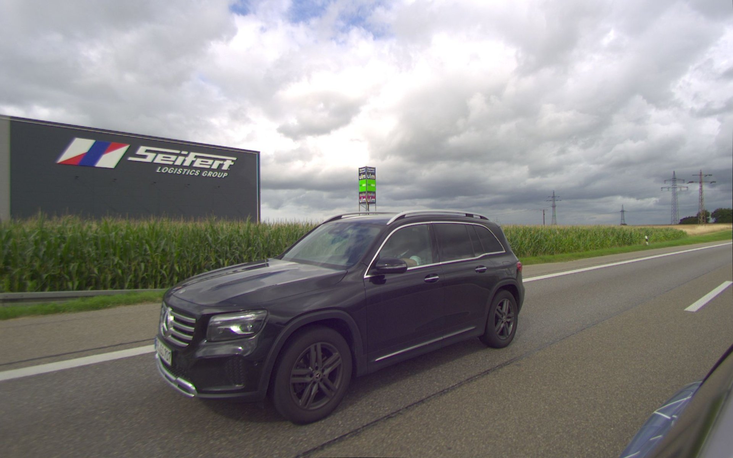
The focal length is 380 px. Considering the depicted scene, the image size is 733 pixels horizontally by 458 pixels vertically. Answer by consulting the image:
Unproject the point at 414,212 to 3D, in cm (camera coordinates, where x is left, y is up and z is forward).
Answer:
(-79, 18, 568)

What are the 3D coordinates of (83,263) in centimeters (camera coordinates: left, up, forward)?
(716, -98, 977)

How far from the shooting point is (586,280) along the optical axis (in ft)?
34.7

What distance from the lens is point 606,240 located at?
34.1 m

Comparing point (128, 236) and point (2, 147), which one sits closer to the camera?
point (128, 236)

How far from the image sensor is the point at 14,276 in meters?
8.92

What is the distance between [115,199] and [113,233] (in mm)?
45969

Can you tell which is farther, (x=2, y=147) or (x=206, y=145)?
(x=206, y=145)

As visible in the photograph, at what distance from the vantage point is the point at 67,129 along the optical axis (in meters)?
45.5

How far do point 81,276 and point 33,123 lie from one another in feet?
152

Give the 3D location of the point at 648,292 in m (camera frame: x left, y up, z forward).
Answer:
(-6.62, -1.50, 8.75)

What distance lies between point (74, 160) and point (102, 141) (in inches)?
154

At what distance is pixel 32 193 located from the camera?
142 feet

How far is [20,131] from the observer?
140 ft

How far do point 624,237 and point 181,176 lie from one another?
2155 inches

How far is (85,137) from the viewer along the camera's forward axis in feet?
153

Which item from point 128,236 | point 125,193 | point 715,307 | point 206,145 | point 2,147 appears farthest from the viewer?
point 206,145

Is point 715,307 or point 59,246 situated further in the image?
point 59,246

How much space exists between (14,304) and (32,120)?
4959 centimetres

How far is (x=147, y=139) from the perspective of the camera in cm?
5108

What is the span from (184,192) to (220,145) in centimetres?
886

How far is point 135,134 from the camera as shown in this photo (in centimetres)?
5027

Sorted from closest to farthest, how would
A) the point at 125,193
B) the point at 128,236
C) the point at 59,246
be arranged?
the point at 59,246
the point at 128,236
the point at 125,193
